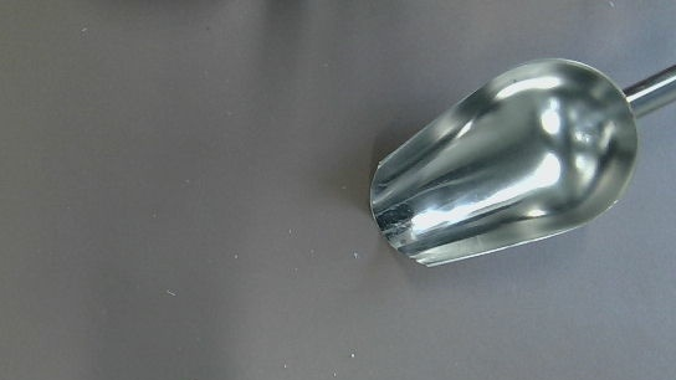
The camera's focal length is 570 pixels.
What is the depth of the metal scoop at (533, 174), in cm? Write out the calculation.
Physical size: about 9.7 cm
Endpoints: (504, 73), (551, 236)
Size in the image = sqrt((551 - 504)^2 + (236 - 73)^2) = 170 px
Distance from the camera = focal length * physical size / size in the image = 570 * 9.7 / 170 = 32.5 cm
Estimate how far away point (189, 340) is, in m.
0.362
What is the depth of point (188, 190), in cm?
36.2
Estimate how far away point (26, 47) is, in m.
0.363
